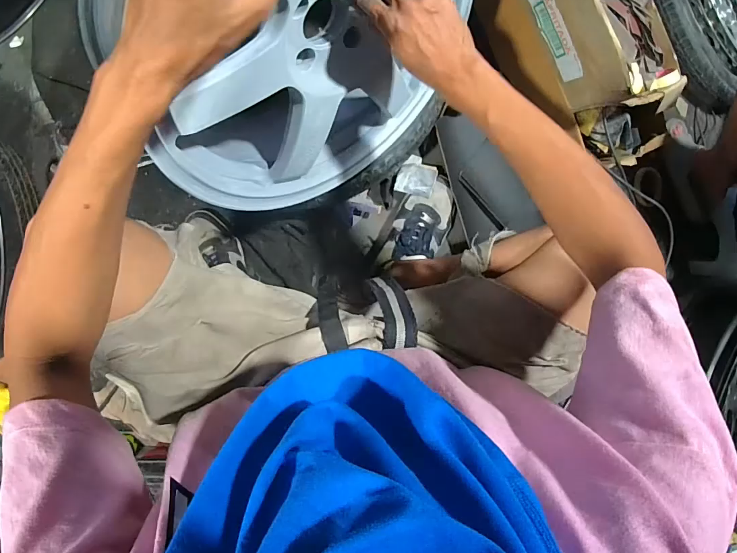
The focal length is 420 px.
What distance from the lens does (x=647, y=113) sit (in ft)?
2.035

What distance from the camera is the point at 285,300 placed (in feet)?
1.525

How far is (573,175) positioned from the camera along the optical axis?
307mm

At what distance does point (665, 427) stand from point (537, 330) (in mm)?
264

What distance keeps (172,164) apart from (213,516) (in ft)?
0.986

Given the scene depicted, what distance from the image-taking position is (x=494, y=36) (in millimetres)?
681

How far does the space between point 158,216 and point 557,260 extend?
0.686 metres

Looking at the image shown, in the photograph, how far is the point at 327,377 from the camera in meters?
0.297

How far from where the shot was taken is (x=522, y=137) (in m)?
0.328

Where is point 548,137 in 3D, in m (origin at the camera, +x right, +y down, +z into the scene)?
(0.158, -0.114, 0.318)

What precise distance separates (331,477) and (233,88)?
12.66 inches

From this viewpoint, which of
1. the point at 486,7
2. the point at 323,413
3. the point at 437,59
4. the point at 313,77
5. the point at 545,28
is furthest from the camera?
the point at 486,7

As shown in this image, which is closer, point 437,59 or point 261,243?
point 437,59

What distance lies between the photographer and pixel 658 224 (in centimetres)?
82.2

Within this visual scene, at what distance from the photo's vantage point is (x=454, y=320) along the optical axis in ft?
1.655

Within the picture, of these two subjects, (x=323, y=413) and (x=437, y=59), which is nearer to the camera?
(x=323, y=413)

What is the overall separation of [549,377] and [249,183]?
445 mm

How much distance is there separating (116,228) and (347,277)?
0.569 metres

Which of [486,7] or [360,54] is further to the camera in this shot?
[486,7]

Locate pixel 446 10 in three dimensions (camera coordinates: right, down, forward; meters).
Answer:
(0.084, -0.256, 0.340)

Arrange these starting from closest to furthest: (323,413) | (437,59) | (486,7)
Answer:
(323,413)
(437,59)
(486,7)

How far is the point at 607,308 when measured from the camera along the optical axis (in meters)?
0.277

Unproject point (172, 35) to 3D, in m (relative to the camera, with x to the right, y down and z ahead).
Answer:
(-0.098, -0.123, 0.169)
